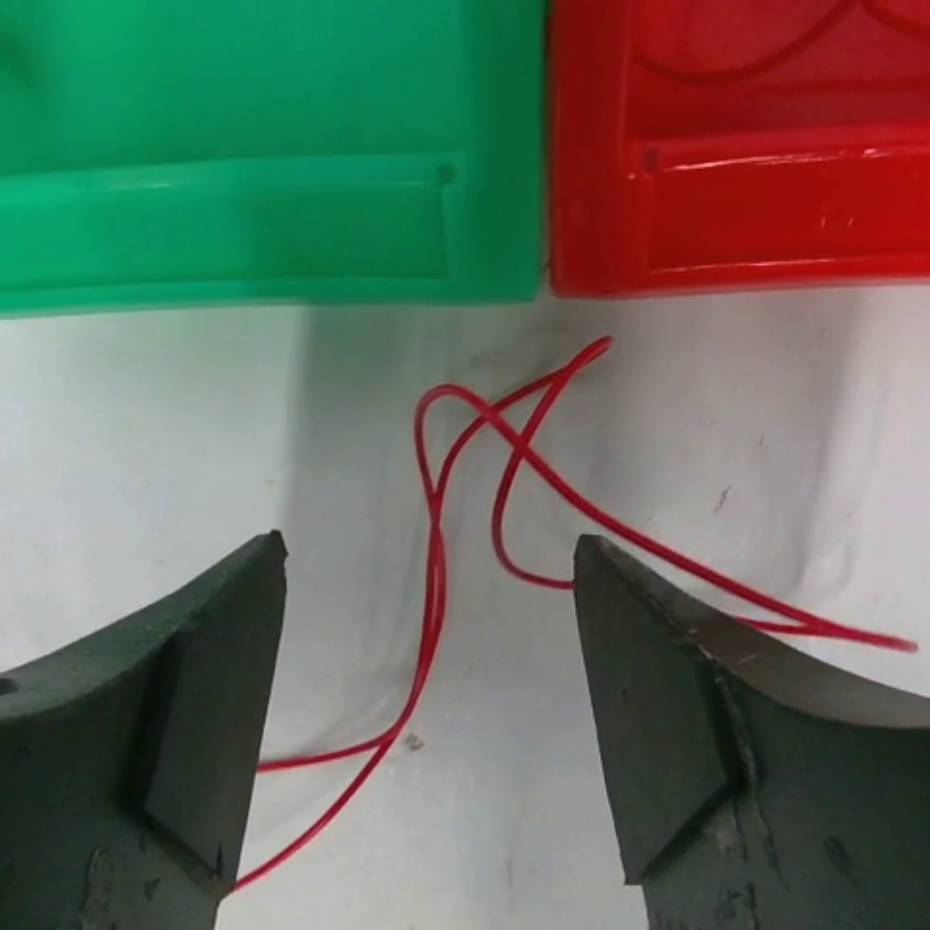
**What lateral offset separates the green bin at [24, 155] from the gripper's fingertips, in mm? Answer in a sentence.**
Measured left/right from the fingertips, the green bin at [24, 155] sits 81 millimetres to the left.

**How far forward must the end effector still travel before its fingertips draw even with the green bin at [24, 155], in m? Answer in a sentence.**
The approach-axis offset between the TCP and the green bin at [24, 155] is 0.066 metres.

